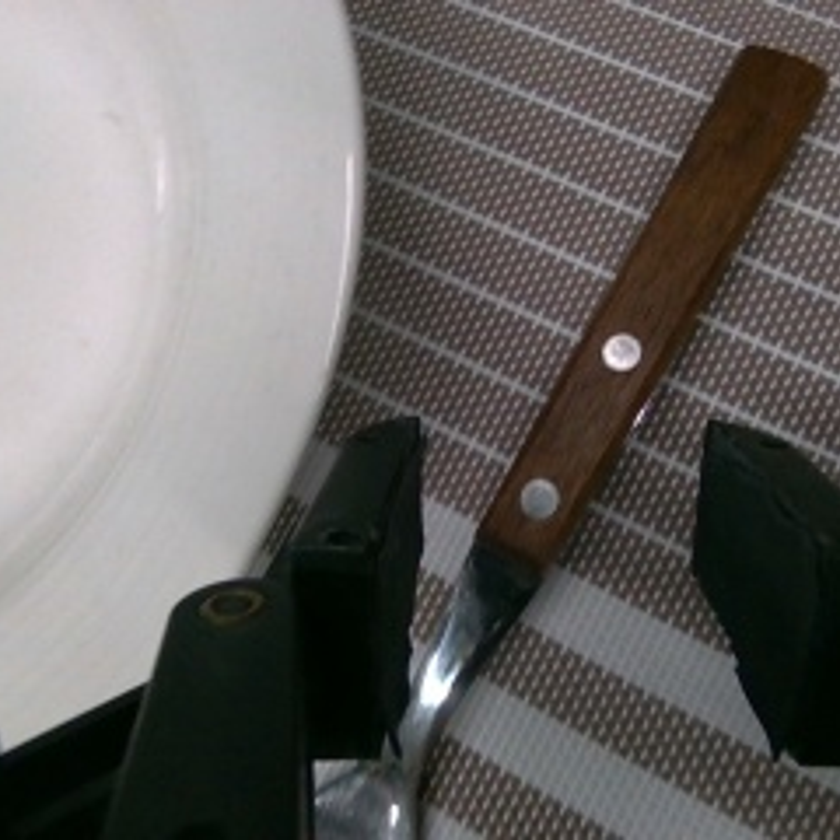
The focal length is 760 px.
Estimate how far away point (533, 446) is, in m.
0.12
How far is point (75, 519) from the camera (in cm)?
12.2
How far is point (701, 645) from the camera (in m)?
0.13
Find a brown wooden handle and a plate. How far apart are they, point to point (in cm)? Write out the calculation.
Brown wooden handle: pixel (761, 110), depth ≈ 13.2 cm
Plate: pixel (57, 176), depth ≈ 15.0 cm
Offset across the image ≈ 13.3 cm
Depth offset = 15.0 - 13.2 = 1.8 cm
Distance = √(offset across the image² + depth offset²) = √(13.3² + 1.8²) = 13.4 cm
